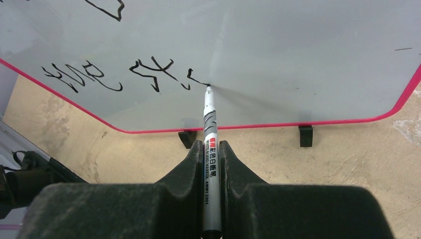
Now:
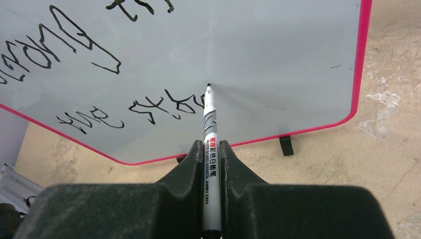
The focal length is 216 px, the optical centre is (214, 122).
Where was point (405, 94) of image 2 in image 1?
out of view
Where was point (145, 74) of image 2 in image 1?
[155, 26]
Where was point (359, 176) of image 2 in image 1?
[382, 181]
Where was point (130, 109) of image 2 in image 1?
[131, 70]
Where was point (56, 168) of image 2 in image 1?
[47, 124]
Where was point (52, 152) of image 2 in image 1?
[43, 106]
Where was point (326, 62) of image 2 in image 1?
[395, 41]
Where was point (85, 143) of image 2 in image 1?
[75, 102]
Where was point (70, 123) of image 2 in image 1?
[59, 77]
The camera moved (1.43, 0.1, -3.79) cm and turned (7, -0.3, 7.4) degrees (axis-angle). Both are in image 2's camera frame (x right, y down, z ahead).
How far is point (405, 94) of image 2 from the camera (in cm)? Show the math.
In image 1: out of view, so can't triangulate
Depth by eye ≈ 24.8 cm
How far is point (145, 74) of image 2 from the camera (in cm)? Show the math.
In image 1: (155, 26)
Lens distortion: small
With the camera's turn undone = (155, 26) rotated by (-7, 0.3, -7.4) degrees = (149, 64)
Disparity in y = 64 - 74 = -10 px
Pixels from centre = 64 - 122 = -58 px
Depth = (focal length · move down - pixels from centre · move ahead) / disparity = (216 · 0.1 - (-58) · (-3.79)) / (-10) = (21.6 - 219.82) / (-10) = -198.22 / (-10) = 19.8 cm
